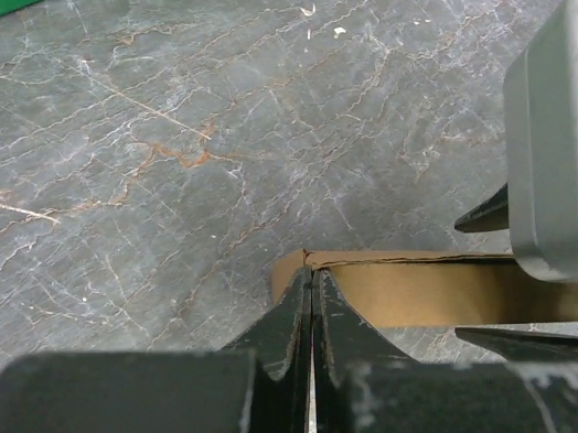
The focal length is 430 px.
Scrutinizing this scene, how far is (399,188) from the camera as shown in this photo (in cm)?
27.3

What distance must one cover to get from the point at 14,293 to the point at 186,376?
0.21 metres

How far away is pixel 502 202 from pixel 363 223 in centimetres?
9.9

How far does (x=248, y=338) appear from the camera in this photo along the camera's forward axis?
0.288 feet

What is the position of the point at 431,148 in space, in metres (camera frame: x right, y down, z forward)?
(0.097, -0.046, 0.287)

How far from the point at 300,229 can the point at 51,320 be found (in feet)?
0.43

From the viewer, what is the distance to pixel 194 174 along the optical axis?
0.800ft

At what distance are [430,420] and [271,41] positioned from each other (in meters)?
0.28

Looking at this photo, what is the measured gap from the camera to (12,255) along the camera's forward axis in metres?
0.21

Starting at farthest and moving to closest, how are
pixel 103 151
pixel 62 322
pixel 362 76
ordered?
pixel 362 76 > pixel 103 151 > pixel 62 322

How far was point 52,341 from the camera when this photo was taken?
0.21m

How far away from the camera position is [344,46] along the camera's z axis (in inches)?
11.51

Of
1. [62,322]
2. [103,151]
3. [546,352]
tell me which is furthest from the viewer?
[103,151]

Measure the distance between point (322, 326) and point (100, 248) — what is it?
16.4cm

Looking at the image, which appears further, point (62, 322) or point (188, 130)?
point (188, 130)

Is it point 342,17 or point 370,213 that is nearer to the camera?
point 370,213

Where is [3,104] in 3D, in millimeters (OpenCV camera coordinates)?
(-145, -58, 231)

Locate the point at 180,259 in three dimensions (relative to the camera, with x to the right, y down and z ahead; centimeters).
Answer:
(-5.6, 2.2, 23.0)

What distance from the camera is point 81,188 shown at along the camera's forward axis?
0.23 metres

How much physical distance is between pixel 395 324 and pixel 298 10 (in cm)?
22.4

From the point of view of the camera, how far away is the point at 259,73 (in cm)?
27.1

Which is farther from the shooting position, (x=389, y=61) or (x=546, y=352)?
(x=389, y=61)

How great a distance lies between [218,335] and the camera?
0.733 ft
